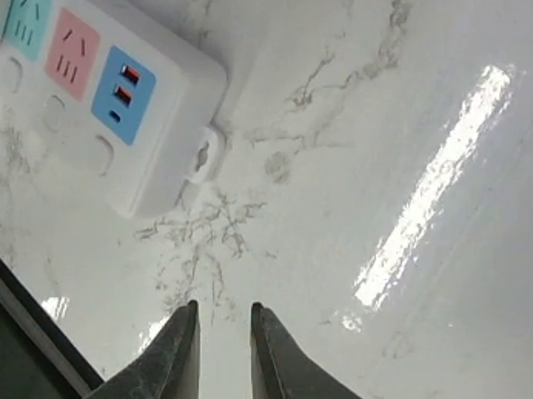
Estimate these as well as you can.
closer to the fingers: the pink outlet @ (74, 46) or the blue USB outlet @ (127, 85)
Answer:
The blue USB outlet
